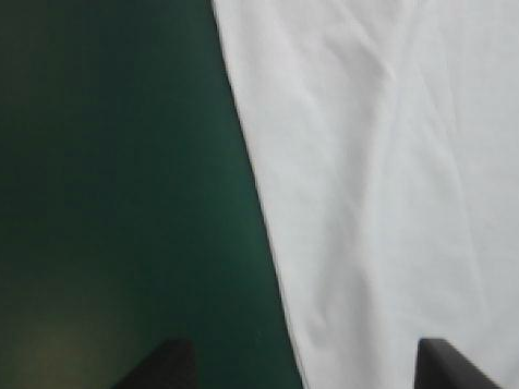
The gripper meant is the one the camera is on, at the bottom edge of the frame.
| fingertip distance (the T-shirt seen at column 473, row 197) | 0.217m |
